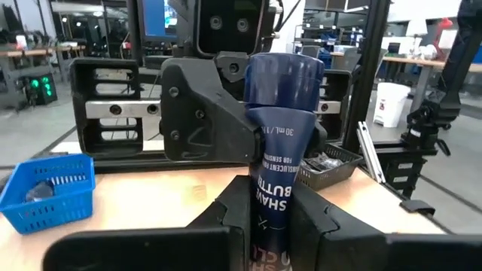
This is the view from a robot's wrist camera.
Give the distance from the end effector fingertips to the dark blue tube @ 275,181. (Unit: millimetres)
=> About 22 millimetres from the dark blue tube @ 275,181.
